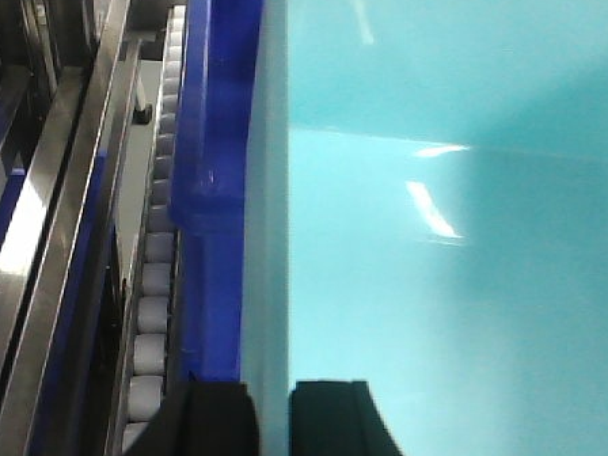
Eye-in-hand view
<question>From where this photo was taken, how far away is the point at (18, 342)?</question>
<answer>17.4 inches.</answer>
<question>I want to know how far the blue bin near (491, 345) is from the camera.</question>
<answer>8.7 inches.</answer>
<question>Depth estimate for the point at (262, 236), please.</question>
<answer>5.0 inches.</answer>
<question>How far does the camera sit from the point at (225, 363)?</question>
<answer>17.0 inches.</answer>
